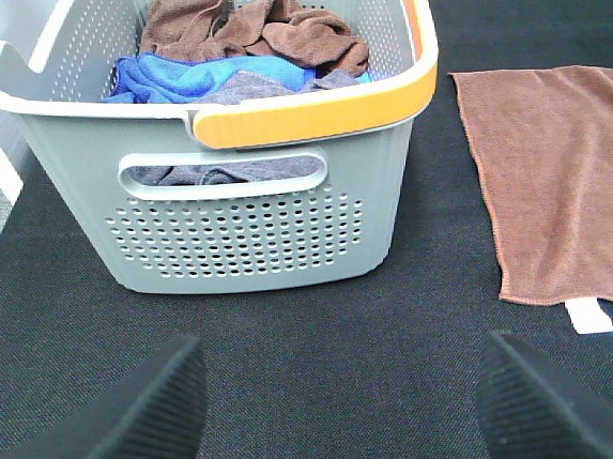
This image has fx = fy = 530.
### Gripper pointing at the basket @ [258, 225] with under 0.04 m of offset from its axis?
No

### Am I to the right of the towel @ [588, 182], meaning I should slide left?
No

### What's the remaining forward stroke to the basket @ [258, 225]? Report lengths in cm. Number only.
22.4

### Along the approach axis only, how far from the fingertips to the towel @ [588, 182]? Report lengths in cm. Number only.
36.9

